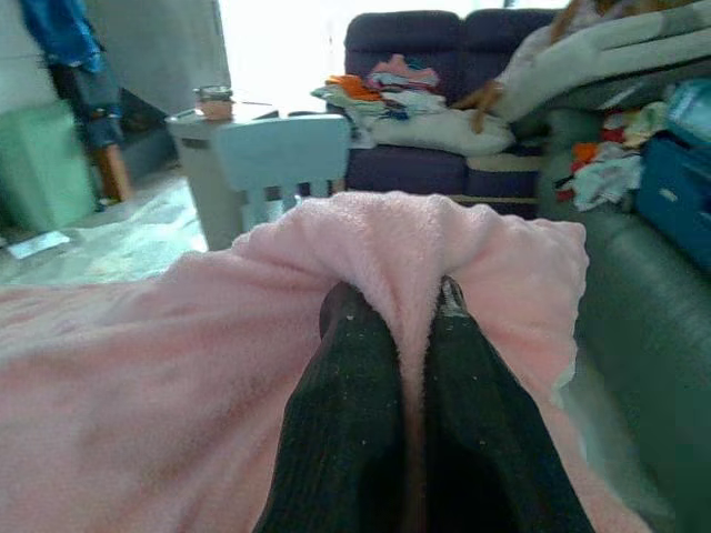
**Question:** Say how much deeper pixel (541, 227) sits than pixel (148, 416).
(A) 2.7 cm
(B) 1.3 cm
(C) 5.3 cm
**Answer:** (C) 5.3 cm

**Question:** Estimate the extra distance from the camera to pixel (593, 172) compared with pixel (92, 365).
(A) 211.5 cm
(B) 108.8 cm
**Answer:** (B) 108.8 cm

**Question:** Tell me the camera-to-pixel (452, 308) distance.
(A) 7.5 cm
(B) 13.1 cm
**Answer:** (A) 7.5 cm

